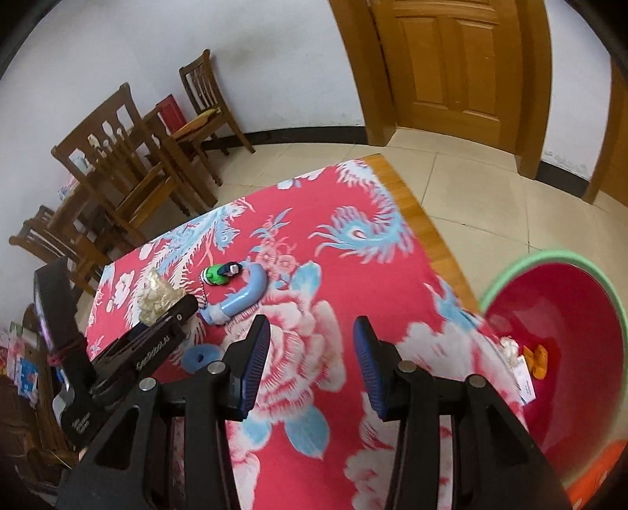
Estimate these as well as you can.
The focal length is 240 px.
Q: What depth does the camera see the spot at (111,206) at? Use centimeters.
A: 77.0 cm
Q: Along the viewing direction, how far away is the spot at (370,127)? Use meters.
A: 1.176 m
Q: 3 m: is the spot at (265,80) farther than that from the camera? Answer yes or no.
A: no
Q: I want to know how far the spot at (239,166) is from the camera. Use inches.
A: 64.8 in
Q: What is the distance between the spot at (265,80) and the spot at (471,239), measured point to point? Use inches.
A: 57.4 in
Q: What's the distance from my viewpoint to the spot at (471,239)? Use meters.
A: 0.767 m
